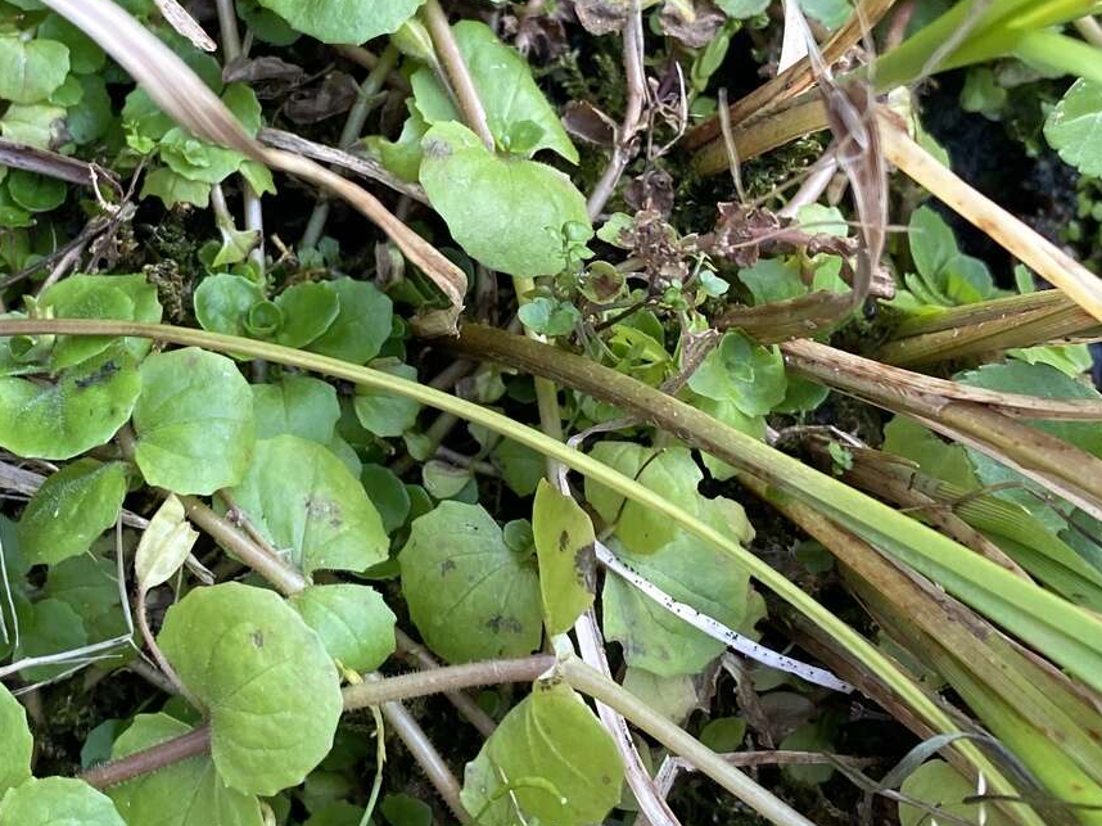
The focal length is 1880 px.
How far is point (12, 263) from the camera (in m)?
0.26
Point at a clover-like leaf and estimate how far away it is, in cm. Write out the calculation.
Pixel: (254, 681)
Edges: (204, 585), (302, 781)
Apparent size = √((302 - 204)² + (781 - 585)²) = 219 px
Real size ≈ 2.7 cm
Depth = focal length × real size / apparent size = 1880 × 2.7 / 219 = 23.2 cm
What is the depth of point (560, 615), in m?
0.24
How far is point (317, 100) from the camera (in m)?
0.28
